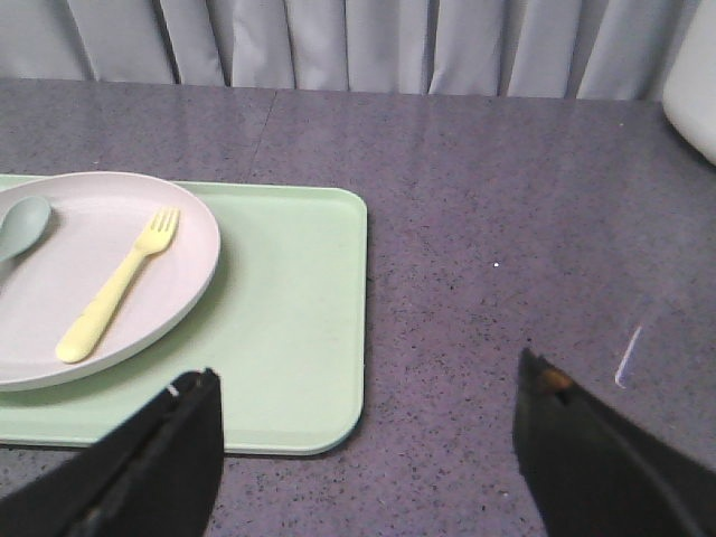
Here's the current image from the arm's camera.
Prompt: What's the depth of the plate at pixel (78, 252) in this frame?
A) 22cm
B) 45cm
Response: B)

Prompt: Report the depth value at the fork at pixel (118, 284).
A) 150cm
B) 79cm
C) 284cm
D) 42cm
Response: D)

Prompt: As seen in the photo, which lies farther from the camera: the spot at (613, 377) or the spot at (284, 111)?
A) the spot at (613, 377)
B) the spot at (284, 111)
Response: B)

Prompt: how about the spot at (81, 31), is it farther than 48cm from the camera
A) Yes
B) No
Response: A)

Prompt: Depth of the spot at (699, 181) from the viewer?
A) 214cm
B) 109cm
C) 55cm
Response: C)

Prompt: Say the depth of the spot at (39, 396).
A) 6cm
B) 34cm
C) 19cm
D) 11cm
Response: B)

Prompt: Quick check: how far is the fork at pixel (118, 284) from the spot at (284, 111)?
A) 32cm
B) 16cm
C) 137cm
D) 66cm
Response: A)

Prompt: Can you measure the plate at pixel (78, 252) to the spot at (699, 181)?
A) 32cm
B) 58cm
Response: B)

